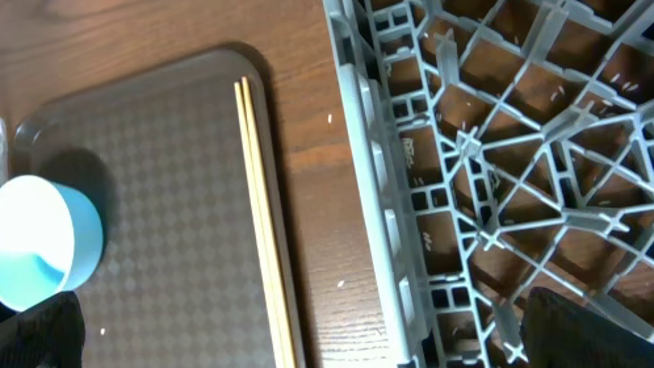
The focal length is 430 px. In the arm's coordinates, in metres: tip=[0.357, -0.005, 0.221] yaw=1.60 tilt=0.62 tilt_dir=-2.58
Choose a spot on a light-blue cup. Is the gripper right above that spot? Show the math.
Light-blue cup: at (42, 226)
Going straight down, the gripper lands at: (398, 261)
Error right in the picture ≈ -0.364 m
Error up in the picture ≈ 0.010 m
Picture right, in the arm's axes = (cos(yaw), sin(yaw)) = (cos(1.60), sin(1.60)) = (-0.029, 1.000)
Picture up, in the arm's axes = (-sin(yaw), cos(yaw)) = (-1.000, -0.029)
Move = error right * picture right + error up * picture up = -0.364 * (-0.029, 1.000) + 0.010 * (-1.000, -0.029) = (0.001, -0.364) m
Goal = tip + move = (0.357, -0.005) + (0.001, -0.364) = (0.358, -0.369) m
Length of the move = sqrt(0.001^2 + (-0.364)^2) = 0.364 m
Lined up (within 0.02 m)? 0.364 >= 0.02, so no
